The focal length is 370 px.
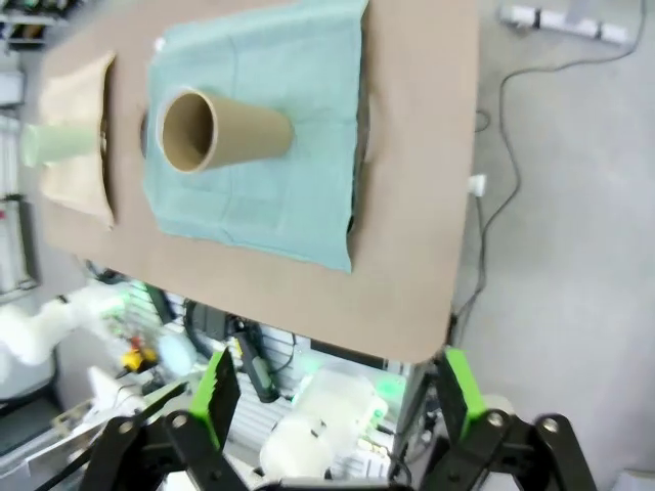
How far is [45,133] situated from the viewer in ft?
1.85

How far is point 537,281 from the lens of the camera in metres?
1.18

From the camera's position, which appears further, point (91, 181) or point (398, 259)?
point (91, 181)

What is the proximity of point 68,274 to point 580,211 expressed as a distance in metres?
3.59

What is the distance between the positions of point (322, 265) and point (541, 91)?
1.05m

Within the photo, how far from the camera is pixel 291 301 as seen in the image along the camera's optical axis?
549 mm

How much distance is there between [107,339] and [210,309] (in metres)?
0.48

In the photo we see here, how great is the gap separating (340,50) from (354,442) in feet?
2.02

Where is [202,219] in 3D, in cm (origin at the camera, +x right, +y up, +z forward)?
(-19.9, 5.8, 55.8)

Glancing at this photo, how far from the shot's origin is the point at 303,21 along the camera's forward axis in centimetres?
40.3

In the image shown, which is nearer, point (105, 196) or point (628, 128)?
point (105, 196)

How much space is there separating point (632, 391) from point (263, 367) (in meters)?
1.42

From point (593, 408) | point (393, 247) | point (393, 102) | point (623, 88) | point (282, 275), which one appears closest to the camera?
point (393, 102)

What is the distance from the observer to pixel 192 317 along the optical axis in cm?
86.1

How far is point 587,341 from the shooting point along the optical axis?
1.12 meters

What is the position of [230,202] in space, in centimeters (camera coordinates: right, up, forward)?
(-14.7, 8.1, 53.8)

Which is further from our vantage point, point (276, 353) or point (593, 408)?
point (593, 408)

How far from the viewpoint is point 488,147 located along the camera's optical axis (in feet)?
3.77

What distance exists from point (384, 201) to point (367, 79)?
6.00 inches

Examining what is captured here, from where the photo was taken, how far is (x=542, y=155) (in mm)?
1070

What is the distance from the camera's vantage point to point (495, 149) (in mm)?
1139

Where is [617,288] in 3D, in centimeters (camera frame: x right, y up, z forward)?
(102.8, -11.6, 103.4)

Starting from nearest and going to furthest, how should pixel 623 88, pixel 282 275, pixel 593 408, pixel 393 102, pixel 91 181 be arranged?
1. pixel 393 102
2. pixel 282 275
3. pixel 91 181
4. pixel 623 88
5. pixel 593 408
